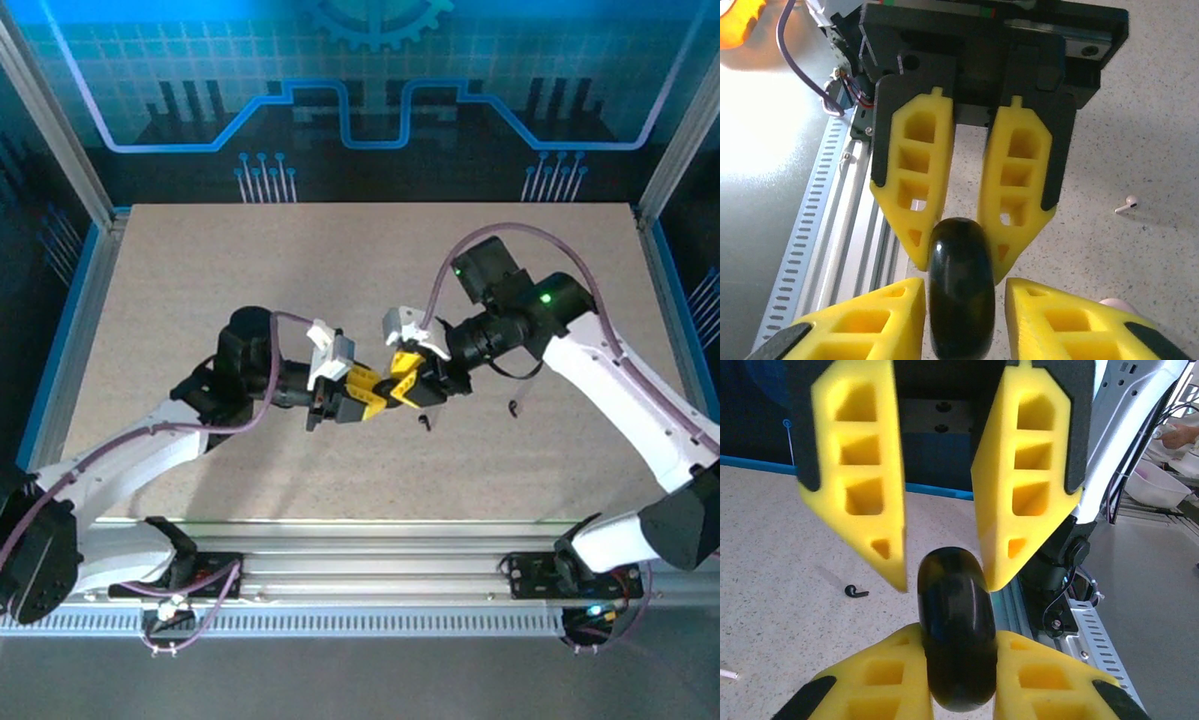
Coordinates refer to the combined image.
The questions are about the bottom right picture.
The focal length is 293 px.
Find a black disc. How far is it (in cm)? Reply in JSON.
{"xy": [952, 601], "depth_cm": 7.1}
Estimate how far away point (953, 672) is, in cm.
6.9
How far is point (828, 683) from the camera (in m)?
0.06
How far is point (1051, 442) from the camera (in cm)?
8.0
